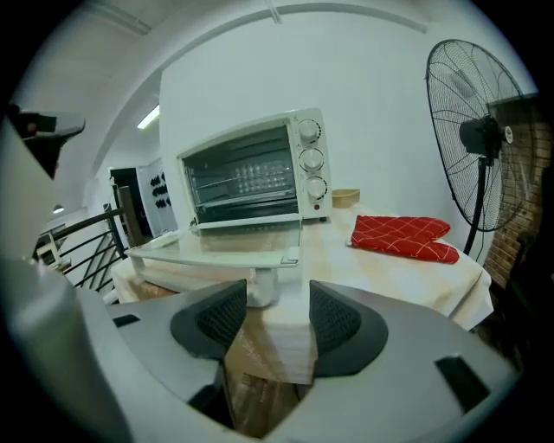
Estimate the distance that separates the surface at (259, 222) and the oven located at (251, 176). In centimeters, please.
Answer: About 29.6 cm apart.
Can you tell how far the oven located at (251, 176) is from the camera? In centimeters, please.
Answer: It's about 55.0 cm away.
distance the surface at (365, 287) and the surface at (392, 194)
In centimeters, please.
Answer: My estimate is 71.8 cm.
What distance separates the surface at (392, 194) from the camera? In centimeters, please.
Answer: Around 56.2 cm.
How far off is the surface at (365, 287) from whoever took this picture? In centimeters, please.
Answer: 11.8 cm.
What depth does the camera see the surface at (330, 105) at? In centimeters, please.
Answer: It's about 49.2 cm away.
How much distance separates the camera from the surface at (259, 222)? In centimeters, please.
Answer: Depth: 33.7 cm.
